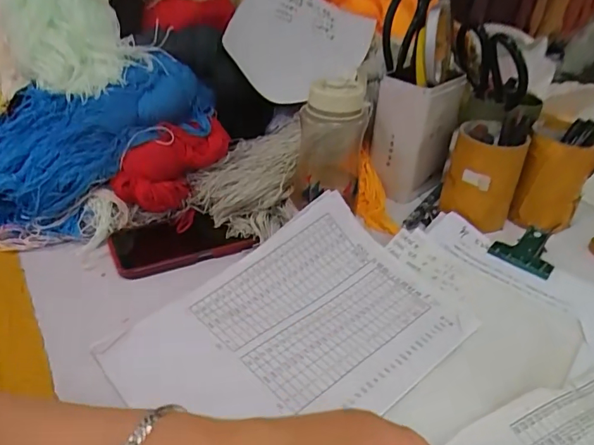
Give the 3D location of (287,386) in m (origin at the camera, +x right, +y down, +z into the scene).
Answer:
(-0.008, 0.138, 0.406)

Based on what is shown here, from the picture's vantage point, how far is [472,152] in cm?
58.2

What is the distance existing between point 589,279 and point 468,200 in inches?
6.17

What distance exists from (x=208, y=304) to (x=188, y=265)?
73mm

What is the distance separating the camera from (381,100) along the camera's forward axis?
24.43 inches

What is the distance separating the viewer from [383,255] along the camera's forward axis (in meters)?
0.544

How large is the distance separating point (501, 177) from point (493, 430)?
0.309 metres

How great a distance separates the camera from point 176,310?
471mm

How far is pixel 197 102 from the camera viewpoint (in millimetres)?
599

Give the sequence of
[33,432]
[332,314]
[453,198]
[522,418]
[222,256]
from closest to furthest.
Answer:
[33,432]
[522,418]
[332,314]
[222,256]
[453,198]

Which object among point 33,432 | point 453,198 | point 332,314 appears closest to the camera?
point 33,432

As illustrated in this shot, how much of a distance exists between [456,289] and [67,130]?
1.519 feet

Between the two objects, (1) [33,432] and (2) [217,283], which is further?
(2) [217,283]

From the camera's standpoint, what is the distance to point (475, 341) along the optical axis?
17.77 inches

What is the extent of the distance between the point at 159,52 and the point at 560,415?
0.549 m

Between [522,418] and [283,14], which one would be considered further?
[283,14]

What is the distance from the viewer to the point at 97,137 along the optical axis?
0.546 metres

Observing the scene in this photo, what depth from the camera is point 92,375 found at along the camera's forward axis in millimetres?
416

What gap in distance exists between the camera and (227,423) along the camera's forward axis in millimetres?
277

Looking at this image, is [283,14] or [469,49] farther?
[283,14]

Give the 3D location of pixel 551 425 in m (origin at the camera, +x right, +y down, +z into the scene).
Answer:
(0.198, 0.159, 0.376)

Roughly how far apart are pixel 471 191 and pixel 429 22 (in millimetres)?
202

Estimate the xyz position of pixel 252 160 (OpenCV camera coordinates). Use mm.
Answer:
(-55, -76, 596)
